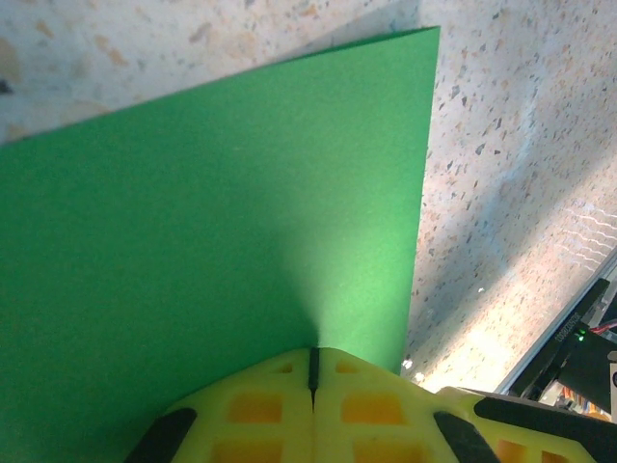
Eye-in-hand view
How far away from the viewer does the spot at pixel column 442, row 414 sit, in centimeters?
6.1 centimeters

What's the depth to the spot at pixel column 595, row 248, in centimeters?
31.2 centimeters

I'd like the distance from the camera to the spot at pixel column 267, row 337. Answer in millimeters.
78 millimeters

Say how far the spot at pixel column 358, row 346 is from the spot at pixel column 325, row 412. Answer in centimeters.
4.4 centimeters

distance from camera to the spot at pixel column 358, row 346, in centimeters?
10.5 centimeters

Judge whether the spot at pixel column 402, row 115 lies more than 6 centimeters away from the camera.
yes

